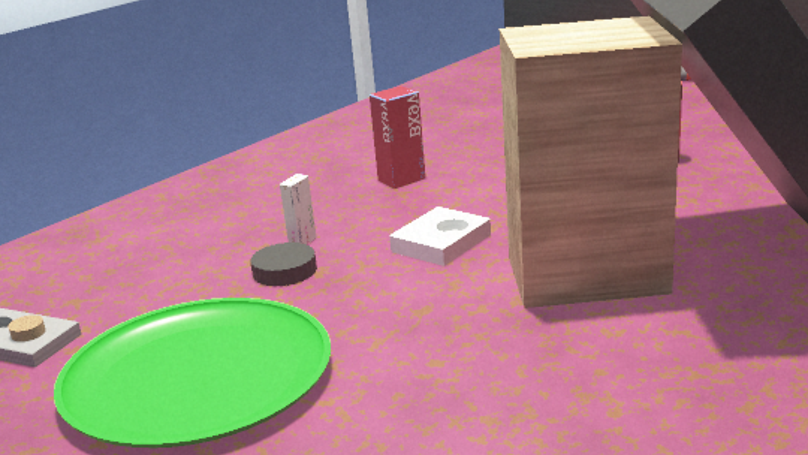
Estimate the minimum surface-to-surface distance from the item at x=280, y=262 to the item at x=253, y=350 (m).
0.04 m.
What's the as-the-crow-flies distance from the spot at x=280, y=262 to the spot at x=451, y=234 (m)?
0.12 m.
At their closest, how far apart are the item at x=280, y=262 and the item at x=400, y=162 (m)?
0.14 m.
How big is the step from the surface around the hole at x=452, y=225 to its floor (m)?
0.01 m.
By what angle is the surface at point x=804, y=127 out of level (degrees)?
90 degrees.
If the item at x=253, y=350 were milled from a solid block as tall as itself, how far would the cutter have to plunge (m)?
0.01 m.
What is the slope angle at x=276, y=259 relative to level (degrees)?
0 degrees.
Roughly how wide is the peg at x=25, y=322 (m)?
0.02 m.
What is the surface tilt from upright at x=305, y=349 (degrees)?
74 degrees.
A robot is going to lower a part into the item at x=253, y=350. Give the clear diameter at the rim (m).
0.15 m.
